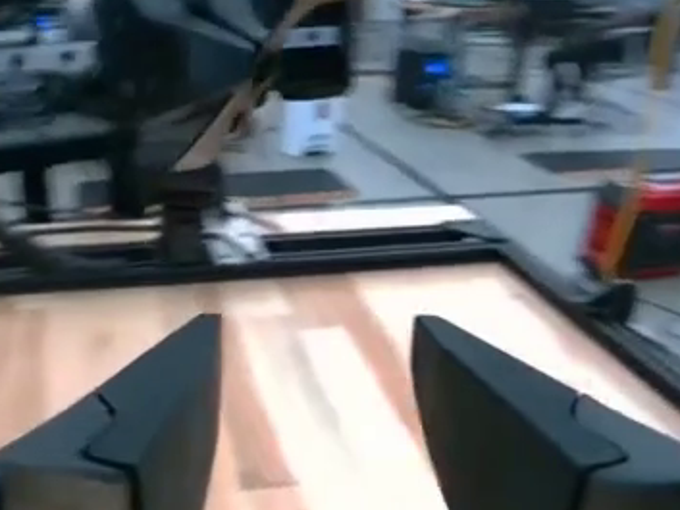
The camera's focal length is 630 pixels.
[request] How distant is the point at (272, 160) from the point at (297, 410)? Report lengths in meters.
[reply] 3.51
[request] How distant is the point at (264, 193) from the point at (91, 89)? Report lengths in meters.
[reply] 3.13
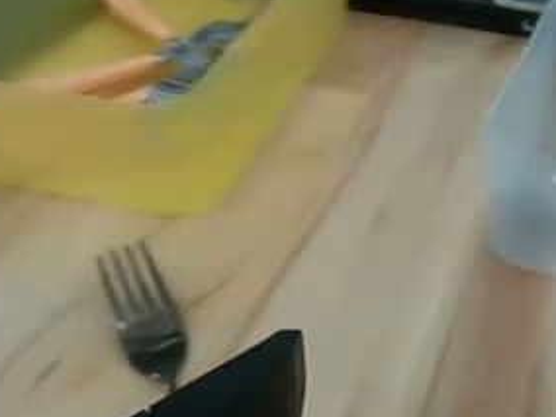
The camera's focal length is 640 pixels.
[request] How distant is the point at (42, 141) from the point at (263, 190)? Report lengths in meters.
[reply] 0.10
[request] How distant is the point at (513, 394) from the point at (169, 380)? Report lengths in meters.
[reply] 0.13
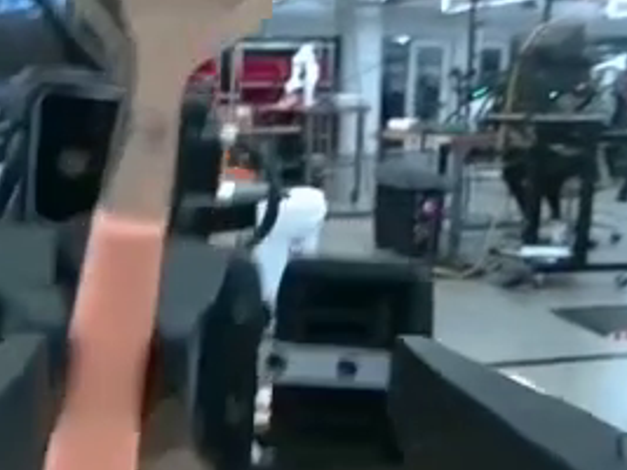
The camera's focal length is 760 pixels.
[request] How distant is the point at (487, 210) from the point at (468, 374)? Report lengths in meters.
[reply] 5.16
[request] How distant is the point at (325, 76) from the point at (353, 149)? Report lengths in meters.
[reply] 0.54
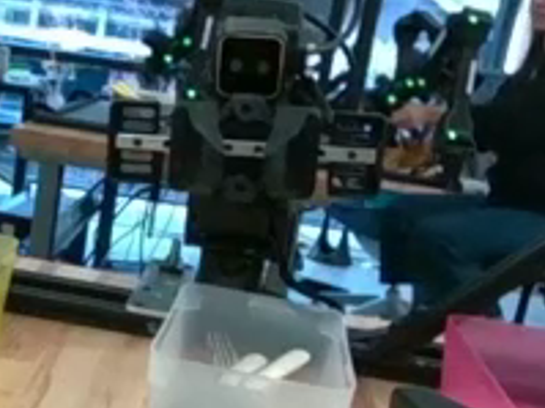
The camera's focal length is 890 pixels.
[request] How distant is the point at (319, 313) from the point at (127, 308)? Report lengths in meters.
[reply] 0.17
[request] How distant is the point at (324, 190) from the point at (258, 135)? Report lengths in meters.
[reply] 0.06
